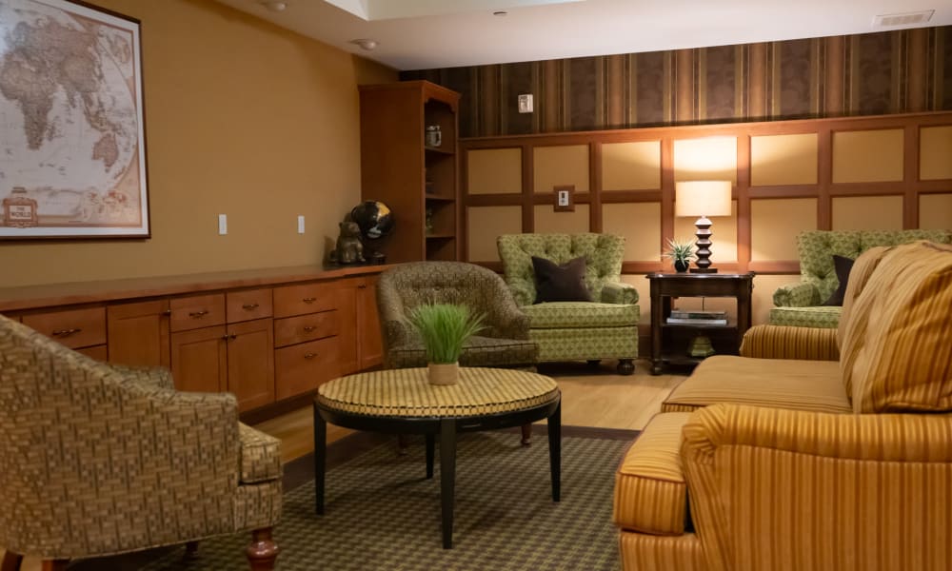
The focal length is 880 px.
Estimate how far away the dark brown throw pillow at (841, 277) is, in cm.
535.5
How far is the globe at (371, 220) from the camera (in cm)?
593.8
